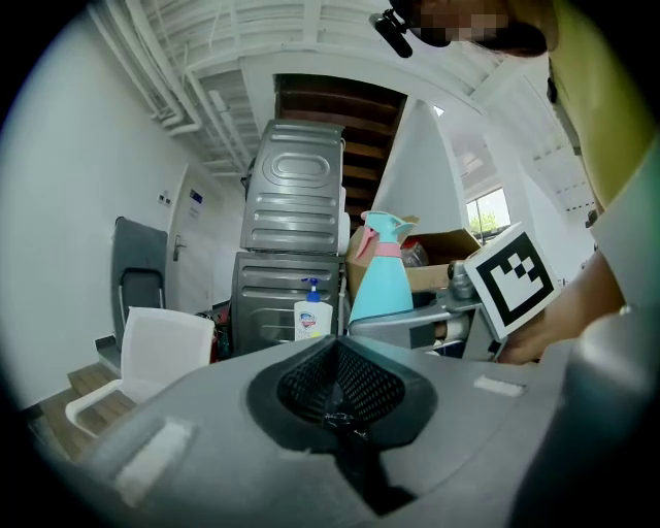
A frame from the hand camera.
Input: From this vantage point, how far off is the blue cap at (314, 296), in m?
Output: I'd estimate 0.350 m.
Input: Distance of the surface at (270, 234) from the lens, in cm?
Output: About 68.7 cm.
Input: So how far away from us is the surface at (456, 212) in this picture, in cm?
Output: 85.0 cm from the camera.
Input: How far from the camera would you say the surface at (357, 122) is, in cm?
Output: Somewhere near 126.0 cm.
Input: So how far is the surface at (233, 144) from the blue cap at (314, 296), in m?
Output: 2.320 m
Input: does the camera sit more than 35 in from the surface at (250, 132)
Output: yes
